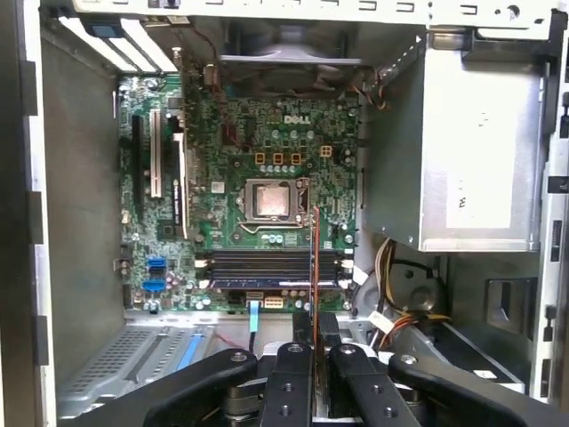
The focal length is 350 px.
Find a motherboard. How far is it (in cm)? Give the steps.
Location: (226, 173)
Endpoints: (121, 190), (354, 194)
Apparent size = √((354 - 121)² + (194 - 190)²) = 233 px
Real size ≈ 24.3 cm
Distance = focal length · real size / apparent size = 350 · 24.3 / 233 = 36.5 cm
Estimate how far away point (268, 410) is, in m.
0.080
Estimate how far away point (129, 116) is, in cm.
35.5
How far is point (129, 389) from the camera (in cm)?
26.1
